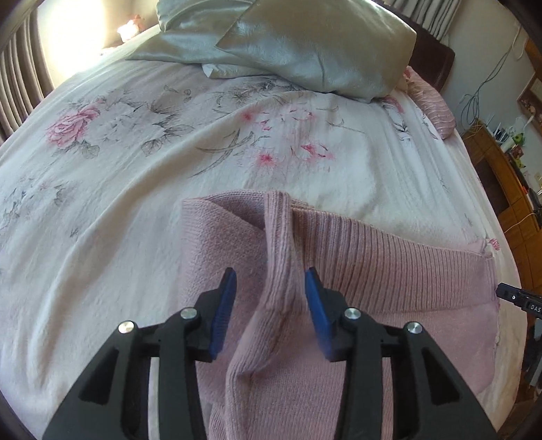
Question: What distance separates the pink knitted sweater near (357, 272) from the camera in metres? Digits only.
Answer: 0.16

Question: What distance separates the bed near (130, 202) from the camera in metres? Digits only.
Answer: 0.16

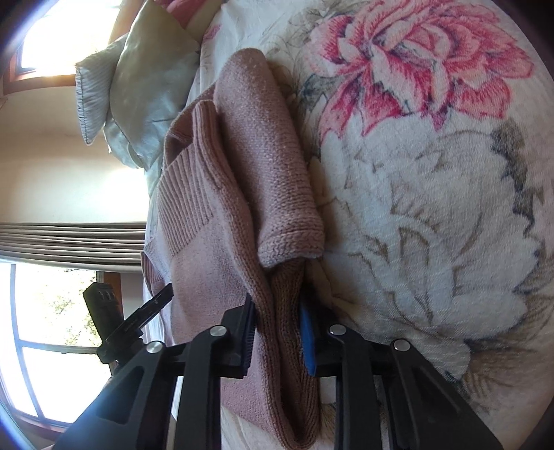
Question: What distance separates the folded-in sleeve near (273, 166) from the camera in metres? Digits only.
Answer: 0.09

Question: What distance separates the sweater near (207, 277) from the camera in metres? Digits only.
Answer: 0.16

